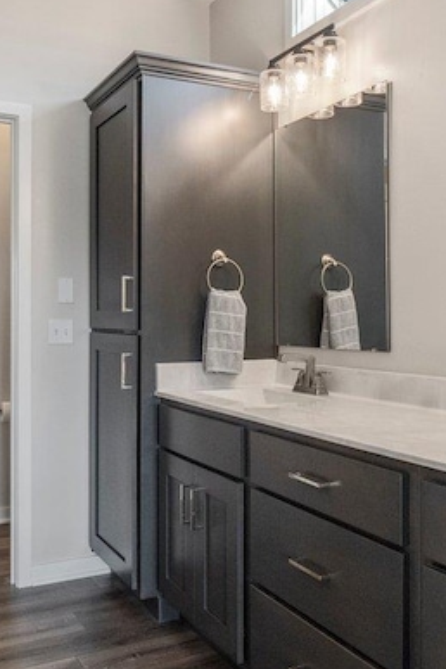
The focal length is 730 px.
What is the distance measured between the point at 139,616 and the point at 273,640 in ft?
3.22

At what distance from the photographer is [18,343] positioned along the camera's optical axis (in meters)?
3.20

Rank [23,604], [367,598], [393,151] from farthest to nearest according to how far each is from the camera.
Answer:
[23,604], [393,151], [367,598]

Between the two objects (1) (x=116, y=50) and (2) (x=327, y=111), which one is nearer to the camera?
(2) (x=327, y=111)

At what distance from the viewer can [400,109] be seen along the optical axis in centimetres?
240

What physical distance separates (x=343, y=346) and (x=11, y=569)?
1812 mm

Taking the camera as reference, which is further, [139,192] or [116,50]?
[116,50]

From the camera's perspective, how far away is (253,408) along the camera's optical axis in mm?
2318

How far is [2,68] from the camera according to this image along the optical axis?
314cm

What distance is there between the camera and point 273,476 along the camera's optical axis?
82.2 inches

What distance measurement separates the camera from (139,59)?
106 inches

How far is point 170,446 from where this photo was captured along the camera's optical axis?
8.96ft

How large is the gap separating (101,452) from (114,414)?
25cm

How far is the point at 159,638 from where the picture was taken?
2724 millimetres

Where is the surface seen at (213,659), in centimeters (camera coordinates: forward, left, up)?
(256, 4, -110)

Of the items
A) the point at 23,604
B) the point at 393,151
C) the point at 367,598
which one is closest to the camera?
the point at 367,598

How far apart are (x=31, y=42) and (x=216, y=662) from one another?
8.67 ft

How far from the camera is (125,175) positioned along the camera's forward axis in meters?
2.87

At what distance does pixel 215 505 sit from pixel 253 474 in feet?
0.91

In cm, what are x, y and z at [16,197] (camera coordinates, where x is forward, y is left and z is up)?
(318, 91, 61)

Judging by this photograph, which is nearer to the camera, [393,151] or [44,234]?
[393,151]

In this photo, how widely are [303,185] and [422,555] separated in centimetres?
170

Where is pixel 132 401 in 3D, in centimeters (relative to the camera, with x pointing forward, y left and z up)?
(285, 36, -26)
